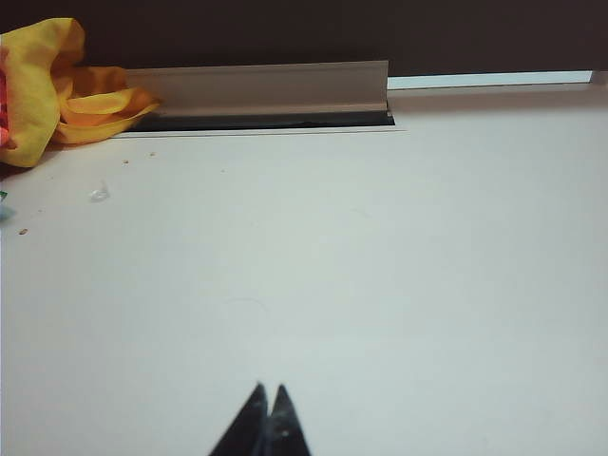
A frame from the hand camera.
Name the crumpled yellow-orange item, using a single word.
Cloth
As seen in the photo, which lies farther from the camera: pixel (71, 116) or pixel (80, 281)?
pixel (71, 116)
Distance of pixel (47, 285) relative to the yellow cloth @ (43, 85)? [meters]
0.294 m
Where along the depth axis is pixel (223, 358), counting from the camera? [meters]
0.256 m
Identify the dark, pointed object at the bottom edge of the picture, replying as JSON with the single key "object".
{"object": "gripper"}
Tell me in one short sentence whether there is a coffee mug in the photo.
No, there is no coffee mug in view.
